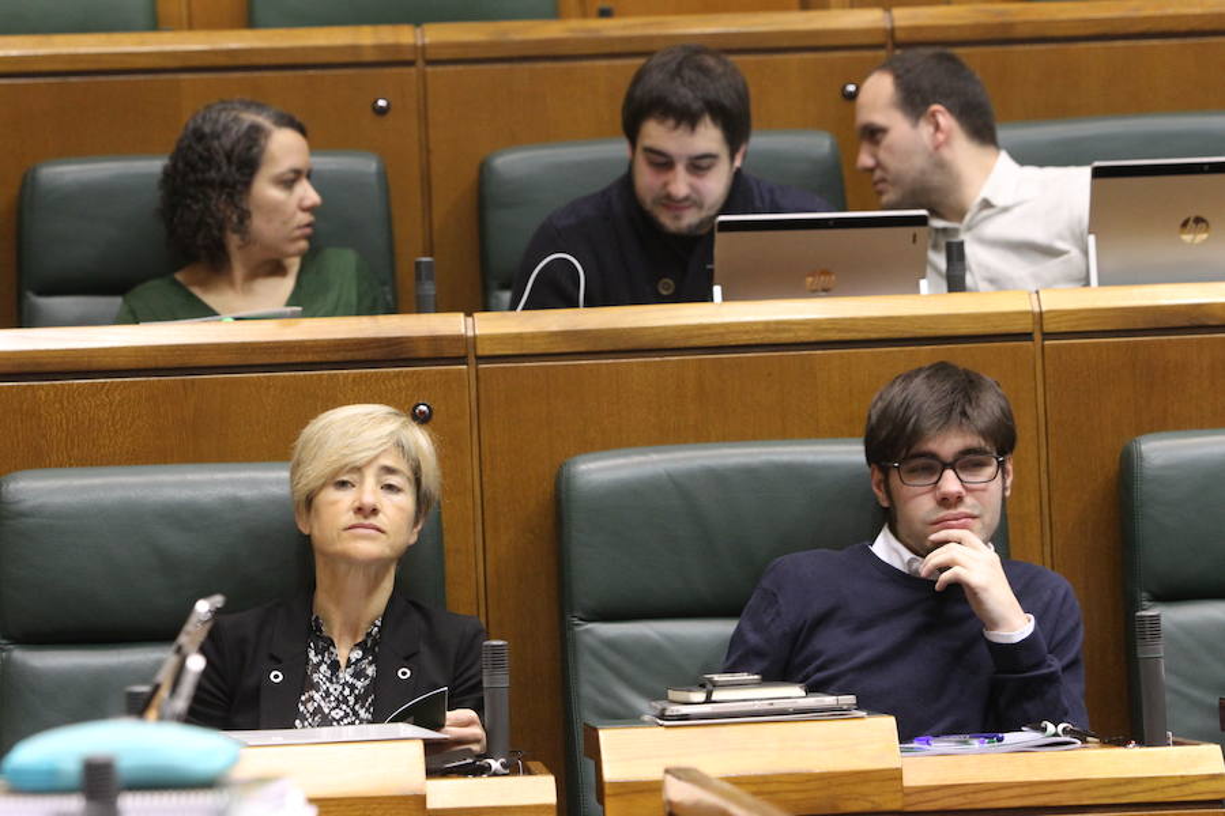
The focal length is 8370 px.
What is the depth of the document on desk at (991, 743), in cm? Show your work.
Edge pixels: (899, 747), (1076, 738)
True size across the line of sight: about 19.0 cm
Apparent size = sqrt((1076 - 899)^2 + (747 - 738)^2) = 177 px
Depth = focal length * true size / apparent size = 8370 * 19.0 / 177 = 898.5 cm
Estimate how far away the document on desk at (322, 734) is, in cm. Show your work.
Edge pixels: (235, 739), (439, 732)
True size across the line of sight: about 21.7 cm
Apparent size = sqrt((439 - 235)^2 + (739 - 732)^2) = 204 px
Depth = focal length * true size / apparent size = 8370 * 21.7 / 204 = 890.3 cm
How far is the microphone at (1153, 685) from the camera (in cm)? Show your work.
Edge pixels: (1146, 609), (1157, 745)
True size across the line of sight: about 14.8 cm
Apparent size = sqrt((1157 - 1146)^2 + (745 - 609)^2) = 136 px
Depth = focal length * true size / apparent size = 8370 * 14.8 / 136 = 910.9 cm
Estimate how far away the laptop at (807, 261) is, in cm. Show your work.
Edge pixels: (712, 260), (928, 252)
True size across the line of sight: about 24.9 cm
Apparent size = sqrt((928 - 712)^2 + (260 - 252)^2) = 216 px
Depth = focal length * true size / apparent size = 8370 * 24.9 / 216 = 964.9 cm
